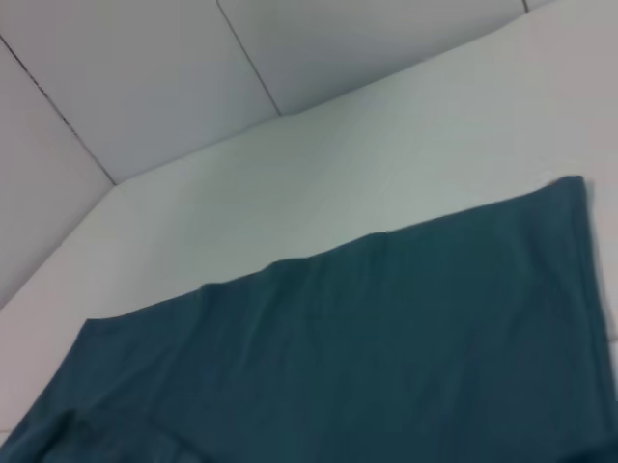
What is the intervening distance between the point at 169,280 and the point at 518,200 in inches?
15.84

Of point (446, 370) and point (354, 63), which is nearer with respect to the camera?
point (446, 370)

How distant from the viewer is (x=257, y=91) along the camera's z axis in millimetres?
934

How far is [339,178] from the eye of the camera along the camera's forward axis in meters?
0.68

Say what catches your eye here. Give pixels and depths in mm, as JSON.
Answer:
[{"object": "blue shirt", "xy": [367, 338], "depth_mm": 421}]

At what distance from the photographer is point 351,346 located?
1.382ft

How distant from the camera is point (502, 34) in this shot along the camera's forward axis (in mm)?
779

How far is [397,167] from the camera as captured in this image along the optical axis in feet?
2.05

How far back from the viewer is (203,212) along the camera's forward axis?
809mm

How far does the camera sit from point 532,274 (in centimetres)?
39.1

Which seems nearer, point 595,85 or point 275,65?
point 595,85

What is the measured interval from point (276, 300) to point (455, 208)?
0.18 meters

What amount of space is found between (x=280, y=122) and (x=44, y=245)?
443 millimetres

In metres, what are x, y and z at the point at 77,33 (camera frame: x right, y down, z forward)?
(-0.379, -0.324, 0.948)

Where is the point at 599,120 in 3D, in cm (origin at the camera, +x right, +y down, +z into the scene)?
(24.4, -9.8, 50.5)

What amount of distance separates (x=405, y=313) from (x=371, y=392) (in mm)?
70

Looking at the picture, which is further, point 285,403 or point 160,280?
point 160,280

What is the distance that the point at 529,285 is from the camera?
0.38 m
